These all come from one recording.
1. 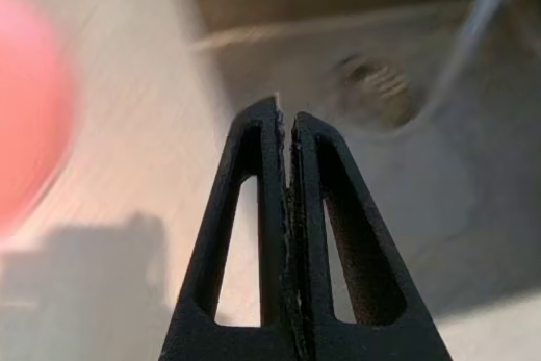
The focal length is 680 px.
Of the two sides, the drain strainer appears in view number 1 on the right.
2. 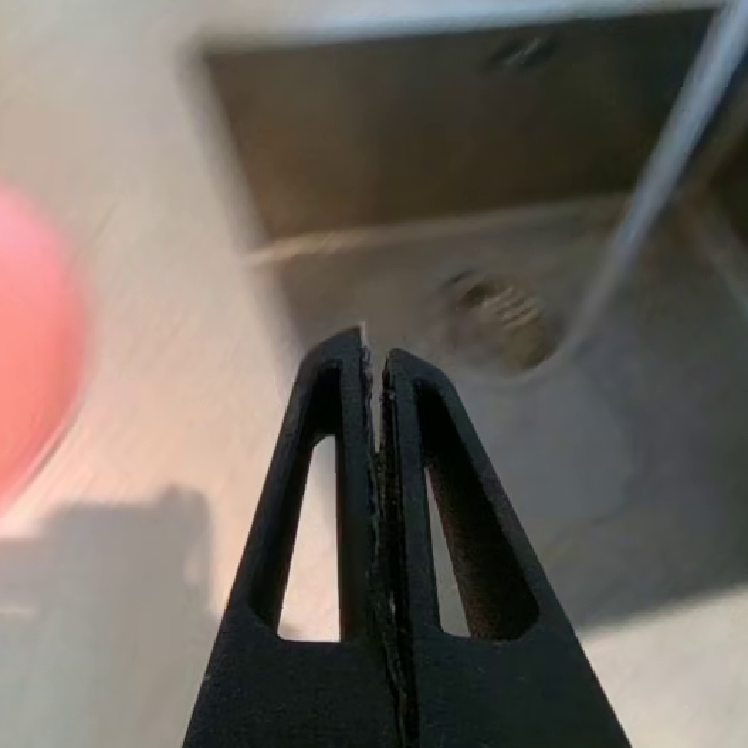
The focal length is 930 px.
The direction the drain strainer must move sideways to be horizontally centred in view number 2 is left.
